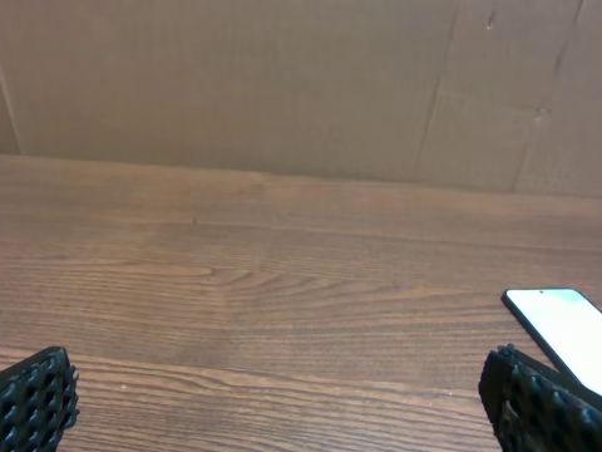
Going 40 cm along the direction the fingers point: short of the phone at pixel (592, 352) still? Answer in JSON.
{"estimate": false}
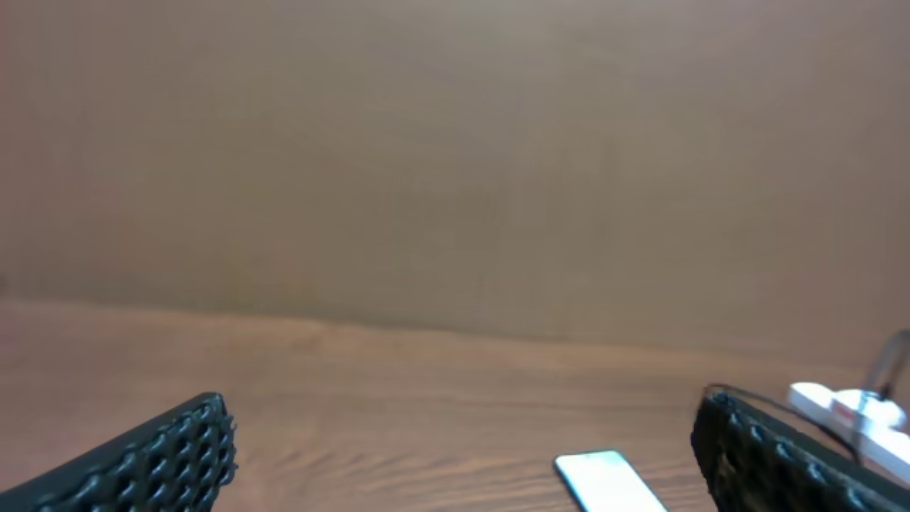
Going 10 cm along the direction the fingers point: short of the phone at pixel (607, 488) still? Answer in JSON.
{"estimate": true}
